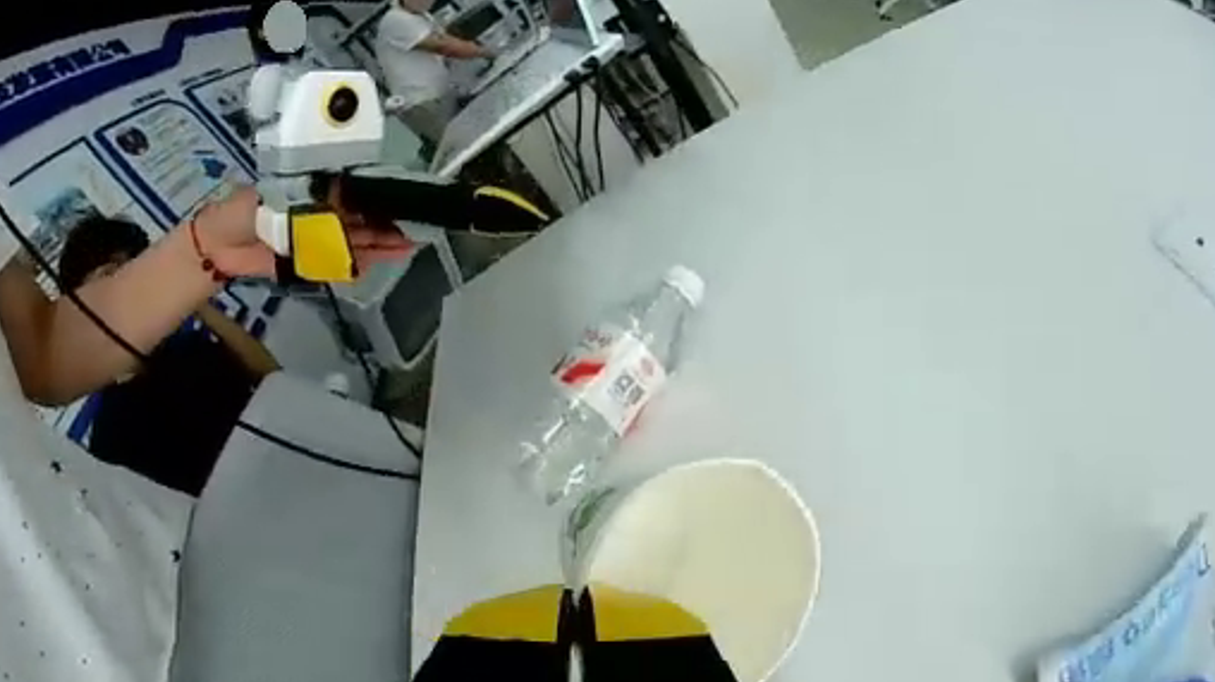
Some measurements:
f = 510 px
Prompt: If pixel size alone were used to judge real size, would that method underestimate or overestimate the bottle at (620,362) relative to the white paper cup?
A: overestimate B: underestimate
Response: B: underestimate

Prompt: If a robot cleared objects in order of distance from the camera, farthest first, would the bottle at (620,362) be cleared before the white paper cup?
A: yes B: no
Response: A: yes

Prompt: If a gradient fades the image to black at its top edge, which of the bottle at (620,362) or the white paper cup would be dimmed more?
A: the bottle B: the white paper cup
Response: A: the bottle

